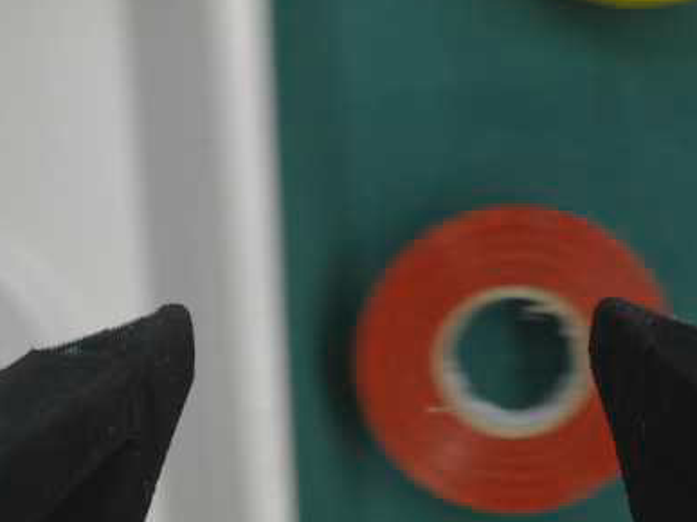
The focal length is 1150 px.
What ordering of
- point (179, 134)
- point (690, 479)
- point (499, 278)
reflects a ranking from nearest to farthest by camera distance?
1. point (690, 479)
2. point (499, 278)
3. point (179, 134)

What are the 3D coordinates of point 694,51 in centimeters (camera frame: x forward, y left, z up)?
(28.4, -8.6, 5.2)

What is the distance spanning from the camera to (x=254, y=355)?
0.848ft

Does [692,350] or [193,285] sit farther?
[193,285]

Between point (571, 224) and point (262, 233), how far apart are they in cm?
7.4

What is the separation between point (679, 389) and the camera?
123mm

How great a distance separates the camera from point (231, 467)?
302 millimetres

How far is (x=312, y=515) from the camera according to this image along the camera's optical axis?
0.989ft

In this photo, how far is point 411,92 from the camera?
0.291 metres

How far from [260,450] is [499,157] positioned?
3.78 inches

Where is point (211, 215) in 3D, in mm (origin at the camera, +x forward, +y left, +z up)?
(298, 35, 12)

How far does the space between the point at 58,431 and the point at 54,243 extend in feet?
0.632

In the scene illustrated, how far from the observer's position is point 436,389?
27.7 cm

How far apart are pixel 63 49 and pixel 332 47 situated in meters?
0.070

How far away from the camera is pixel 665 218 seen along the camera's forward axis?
287 millimetres

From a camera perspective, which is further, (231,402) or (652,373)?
(231,402)

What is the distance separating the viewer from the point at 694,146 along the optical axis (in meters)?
0.285

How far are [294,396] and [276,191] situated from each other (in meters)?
0.054

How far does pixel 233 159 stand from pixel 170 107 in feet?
0.132

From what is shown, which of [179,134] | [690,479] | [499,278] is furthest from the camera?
[179,134]

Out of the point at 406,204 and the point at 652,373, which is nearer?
the point at 652,373

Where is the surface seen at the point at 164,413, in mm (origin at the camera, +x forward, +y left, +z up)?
(154, 25, -20)

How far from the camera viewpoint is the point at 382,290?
10.93 inches
